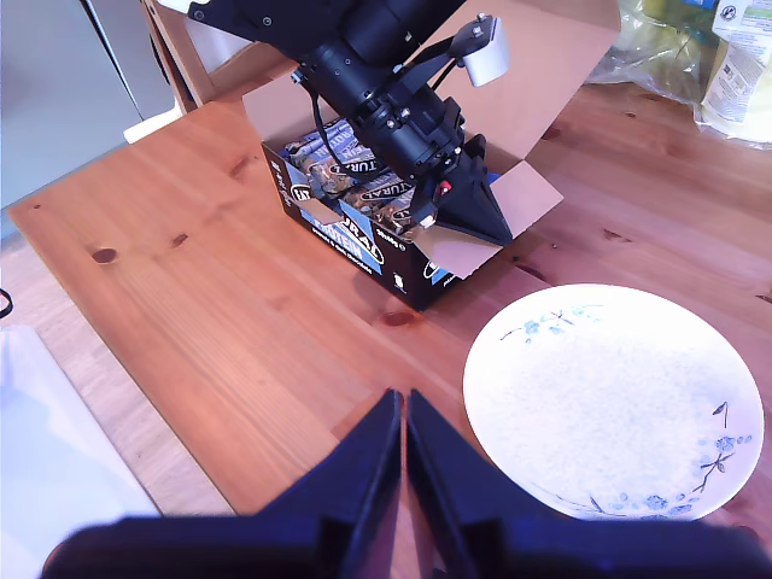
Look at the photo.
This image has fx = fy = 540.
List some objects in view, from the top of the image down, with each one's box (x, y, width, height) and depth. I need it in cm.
- open cardboard box: [244, 0, 376, 309], 49.7 cm
- white plastic package: [695, 0, 77, 150], 56.3 cm
- white floral plate: [463, 285, 301, 235], 40.7 cm

